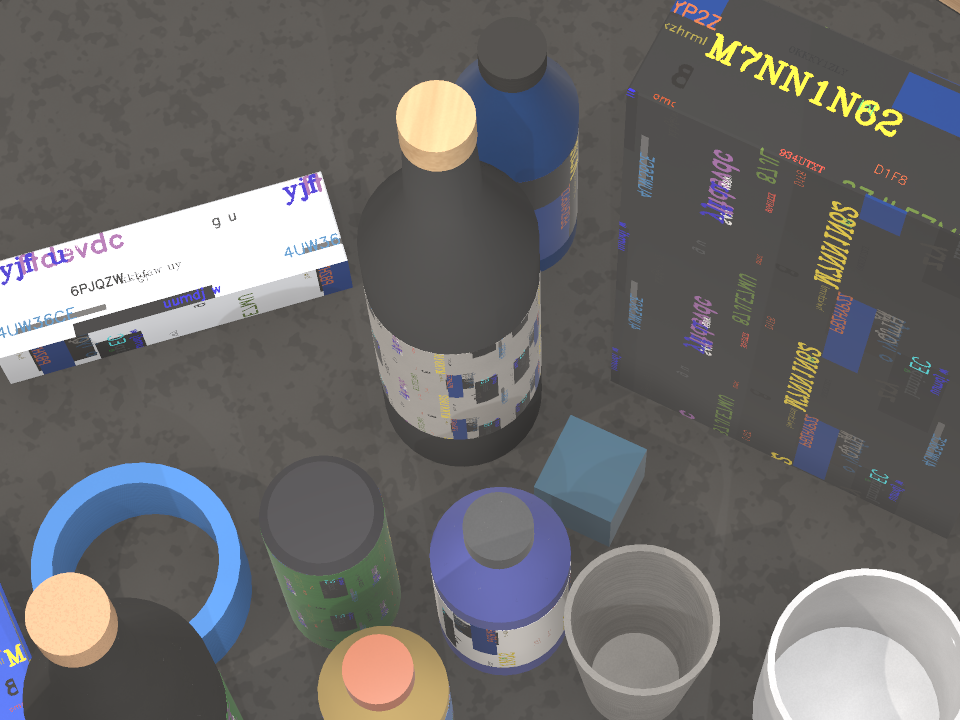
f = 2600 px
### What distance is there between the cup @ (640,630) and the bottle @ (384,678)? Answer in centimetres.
Roughly 16.4 centimetres.

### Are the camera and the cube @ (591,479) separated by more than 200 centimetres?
No.

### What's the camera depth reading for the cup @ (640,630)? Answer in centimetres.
Roughly 120.2 centimetres.

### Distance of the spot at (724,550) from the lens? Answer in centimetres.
Roughly 122.2 centimetres.

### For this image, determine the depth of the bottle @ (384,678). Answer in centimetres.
Roughly 108.4 centimetres.

